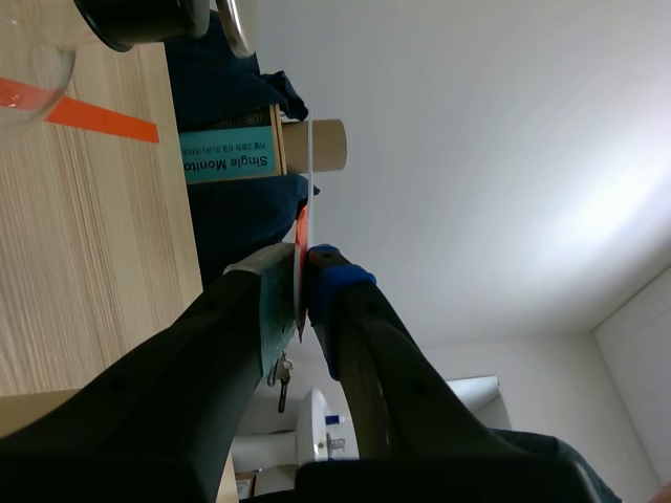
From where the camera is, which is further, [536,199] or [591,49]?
[536,199]

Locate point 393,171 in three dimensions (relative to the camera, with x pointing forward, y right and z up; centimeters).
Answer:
(125.1, 15.7, 23.6)

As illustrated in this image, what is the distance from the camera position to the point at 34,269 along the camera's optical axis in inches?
9.22

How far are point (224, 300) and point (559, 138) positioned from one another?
1.316 metres

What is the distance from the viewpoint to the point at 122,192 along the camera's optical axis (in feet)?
1.119

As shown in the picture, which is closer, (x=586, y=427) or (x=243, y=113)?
(x=243, y=113)

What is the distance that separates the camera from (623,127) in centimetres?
115.9

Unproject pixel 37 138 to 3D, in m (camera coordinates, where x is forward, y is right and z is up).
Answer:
(0.246, -0.185, 0.067)

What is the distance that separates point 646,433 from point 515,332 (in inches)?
32.21

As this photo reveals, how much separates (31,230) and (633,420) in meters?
2.863

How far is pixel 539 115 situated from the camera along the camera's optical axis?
3.635 feet

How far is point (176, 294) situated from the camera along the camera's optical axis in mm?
432

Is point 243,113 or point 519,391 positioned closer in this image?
point 243,113

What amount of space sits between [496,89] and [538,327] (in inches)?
68.46

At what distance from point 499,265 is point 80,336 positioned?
1713 millimetres

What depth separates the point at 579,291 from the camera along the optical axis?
2.009 m

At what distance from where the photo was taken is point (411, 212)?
55.94 inches

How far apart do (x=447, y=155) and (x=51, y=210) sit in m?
1.104

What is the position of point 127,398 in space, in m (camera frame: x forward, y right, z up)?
(0.060, -0.032, -0.022)

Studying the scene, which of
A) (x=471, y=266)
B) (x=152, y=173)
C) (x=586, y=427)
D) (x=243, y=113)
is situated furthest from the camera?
(x=586, y=427)

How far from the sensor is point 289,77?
969mm

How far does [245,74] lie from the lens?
54.9 cm

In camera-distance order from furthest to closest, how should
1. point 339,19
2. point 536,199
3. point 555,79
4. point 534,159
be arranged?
point 536,199
point 534,159
point 555,79
point 339,19
